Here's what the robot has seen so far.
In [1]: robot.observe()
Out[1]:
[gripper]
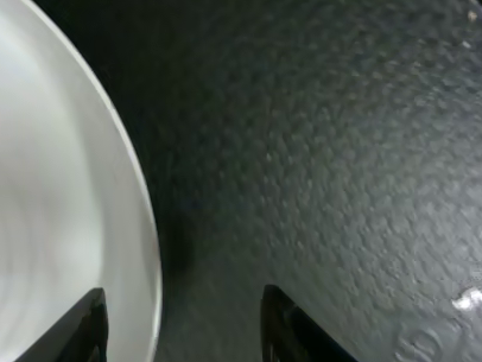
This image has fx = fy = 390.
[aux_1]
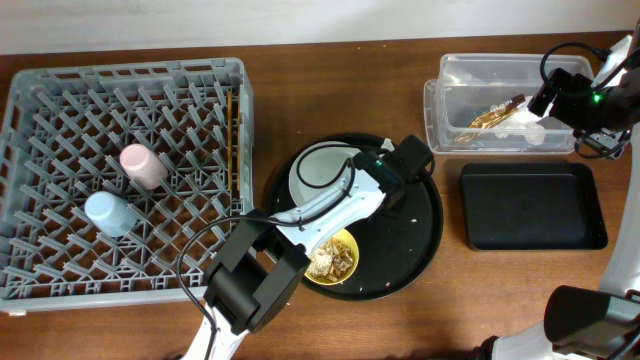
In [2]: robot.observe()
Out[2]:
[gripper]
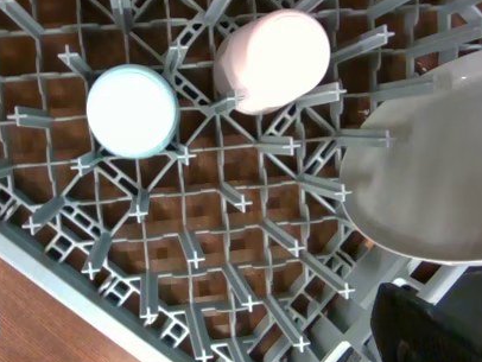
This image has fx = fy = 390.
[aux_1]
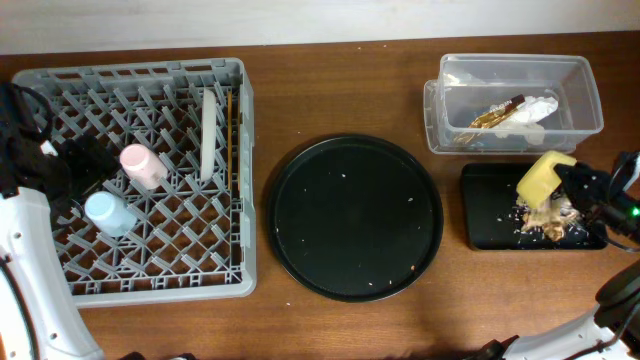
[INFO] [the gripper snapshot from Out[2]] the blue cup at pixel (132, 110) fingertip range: 17 cm
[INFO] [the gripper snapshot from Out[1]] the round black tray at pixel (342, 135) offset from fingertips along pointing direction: 4 cm
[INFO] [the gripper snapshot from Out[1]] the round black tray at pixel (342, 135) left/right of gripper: right
